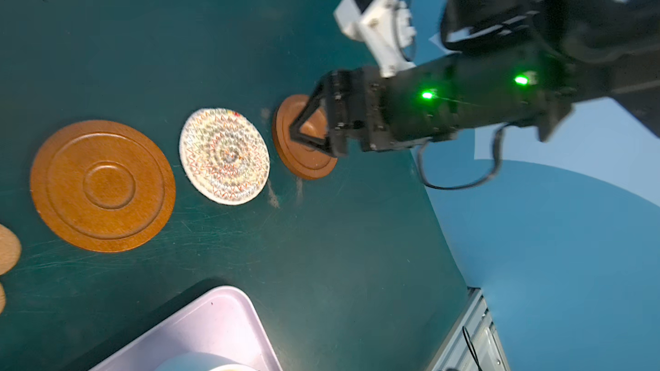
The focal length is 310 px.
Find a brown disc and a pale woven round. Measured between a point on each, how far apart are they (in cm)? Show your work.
Brown disc: at (103, 179), depth: about 26.5 cm
Pale woven round: at (222, 147), depth: about 33.3 cm
Offset across the image: about 9.6 cm
Depth offset = 33.3 - 26.5 = 6.8 cm
Total distance = sqrt(offset across the image^2 + depth offset^2) = sqrt(9.6^2 + 6.8^2) = 11.8 cm
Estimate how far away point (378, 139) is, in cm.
25.3
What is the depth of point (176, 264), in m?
0.291
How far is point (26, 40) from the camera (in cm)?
25.3
